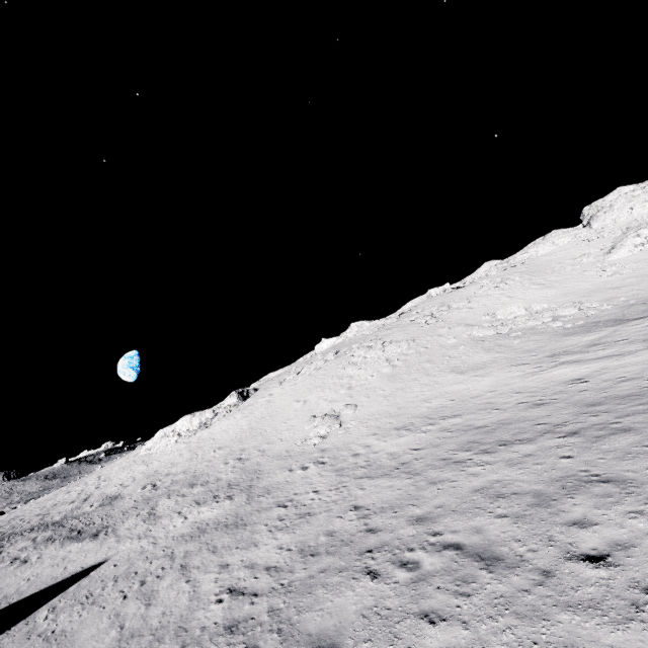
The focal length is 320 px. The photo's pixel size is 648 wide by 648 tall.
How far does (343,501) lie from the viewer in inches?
537

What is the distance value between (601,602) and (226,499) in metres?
17.8

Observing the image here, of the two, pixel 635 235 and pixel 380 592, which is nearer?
pixel 380 592

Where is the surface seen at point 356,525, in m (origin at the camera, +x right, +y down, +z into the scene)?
(1.17, 7.17, 11.51)

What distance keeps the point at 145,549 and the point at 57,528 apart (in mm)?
12962

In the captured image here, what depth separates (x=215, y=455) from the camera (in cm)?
2795

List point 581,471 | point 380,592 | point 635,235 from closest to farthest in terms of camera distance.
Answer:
point 380,592 < point 581,471 < point 635,235

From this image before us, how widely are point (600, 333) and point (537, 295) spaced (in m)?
15.6

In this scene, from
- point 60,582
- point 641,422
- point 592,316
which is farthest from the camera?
point 592,316

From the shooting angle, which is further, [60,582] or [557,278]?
[557,278]

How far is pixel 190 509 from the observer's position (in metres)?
19.3

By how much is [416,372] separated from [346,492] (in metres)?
15.1

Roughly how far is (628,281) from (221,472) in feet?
132

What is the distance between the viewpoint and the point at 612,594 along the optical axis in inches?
229

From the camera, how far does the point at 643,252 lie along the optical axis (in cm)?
3688

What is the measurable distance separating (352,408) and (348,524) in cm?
1362

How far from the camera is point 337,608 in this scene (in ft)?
26.4

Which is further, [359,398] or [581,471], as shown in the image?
[359,398]

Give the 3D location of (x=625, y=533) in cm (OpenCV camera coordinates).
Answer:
(645, 448, 694)

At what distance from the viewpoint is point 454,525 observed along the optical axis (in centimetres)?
936

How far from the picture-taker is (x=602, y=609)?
5.64 meters

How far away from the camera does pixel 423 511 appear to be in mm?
10688

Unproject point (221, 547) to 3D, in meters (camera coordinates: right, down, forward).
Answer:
(-4.39, 9.53, 13.83)
